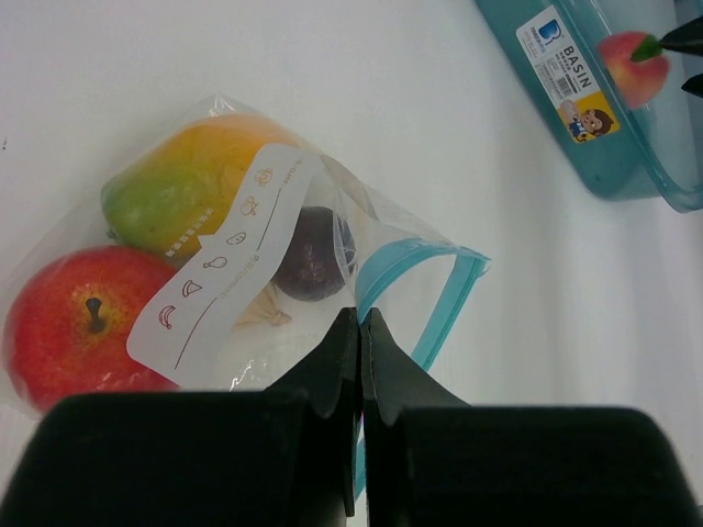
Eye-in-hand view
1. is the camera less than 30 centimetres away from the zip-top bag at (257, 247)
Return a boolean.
True
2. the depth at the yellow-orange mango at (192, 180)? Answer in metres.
About 0.181 metres
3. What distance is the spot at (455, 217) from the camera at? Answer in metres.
About 0.359 metres
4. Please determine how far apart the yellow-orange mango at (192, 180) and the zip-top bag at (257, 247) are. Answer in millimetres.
About 47 millimetres
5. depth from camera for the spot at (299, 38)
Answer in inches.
About 12.4 inches
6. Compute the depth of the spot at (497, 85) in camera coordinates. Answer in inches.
About 16.2 inches
